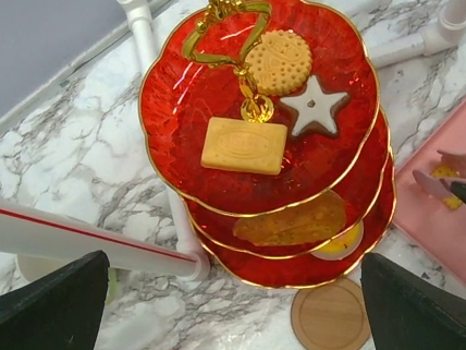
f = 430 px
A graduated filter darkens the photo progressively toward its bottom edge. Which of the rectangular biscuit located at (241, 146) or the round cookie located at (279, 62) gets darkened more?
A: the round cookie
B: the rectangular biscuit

B

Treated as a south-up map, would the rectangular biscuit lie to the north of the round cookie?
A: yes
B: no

A

